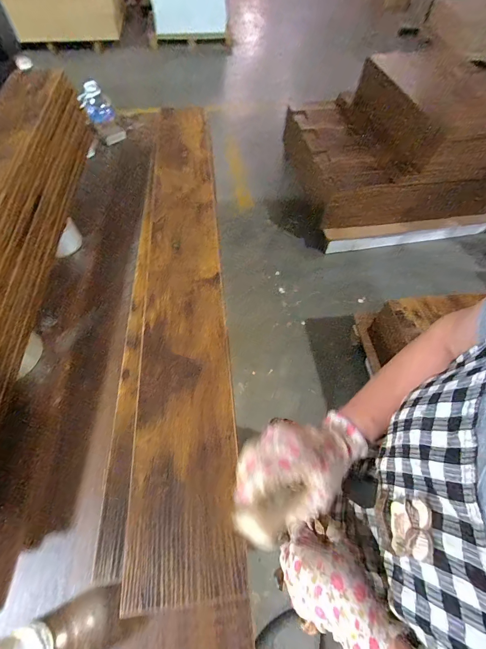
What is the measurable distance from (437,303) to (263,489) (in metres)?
1.079

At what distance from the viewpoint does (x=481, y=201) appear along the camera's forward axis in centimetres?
154.0

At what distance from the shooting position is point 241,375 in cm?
138.3

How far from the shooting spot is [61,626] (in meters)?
0.364

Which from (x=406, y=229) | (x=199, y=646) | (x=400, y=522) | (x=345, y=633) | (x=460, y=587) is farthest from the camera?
(x=406, y=229)

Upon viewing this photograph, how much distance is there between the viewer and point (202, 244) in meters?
0.528

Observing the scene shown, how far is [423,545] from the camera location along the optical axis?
0.223 meters

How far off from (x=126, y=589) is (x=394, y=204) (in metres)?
1.748

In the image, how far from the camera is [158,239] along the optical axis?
1.731 ft

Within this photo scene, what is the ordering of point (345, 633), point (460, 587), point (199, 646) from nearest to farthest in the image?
1. point (460, 587)
2. point (345, 633)
3. point (199, 646)

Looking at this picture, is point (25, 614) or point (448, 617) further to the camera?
point (25, 614)

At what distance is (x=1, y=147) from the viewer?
1.844 feet

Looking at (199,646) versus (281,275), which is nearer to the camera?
(199,646)

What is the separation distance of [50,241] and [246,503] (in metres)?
0.594

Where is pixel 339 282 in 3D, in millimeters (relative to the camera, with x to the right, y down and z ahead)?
(598, -260, 1853)

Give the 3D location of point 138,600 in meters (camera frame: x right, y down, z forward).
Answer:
(-0.097, 0.256, 0.278)

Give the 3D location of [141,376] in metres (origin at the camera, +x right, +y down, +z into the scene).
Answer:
(-0.134, 0.069, 0.394)

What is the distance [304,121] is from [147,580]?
2.172m

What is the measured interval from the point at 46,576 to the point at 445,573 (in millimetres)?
461

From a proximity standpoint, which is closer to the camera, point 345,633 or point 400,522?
point 400,522

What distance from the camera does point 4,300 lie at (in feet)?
1.569

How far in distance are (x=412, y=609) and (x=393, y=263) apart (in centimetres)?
178.2

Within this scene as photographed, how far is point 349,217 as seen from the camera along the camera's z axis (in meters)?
1.598
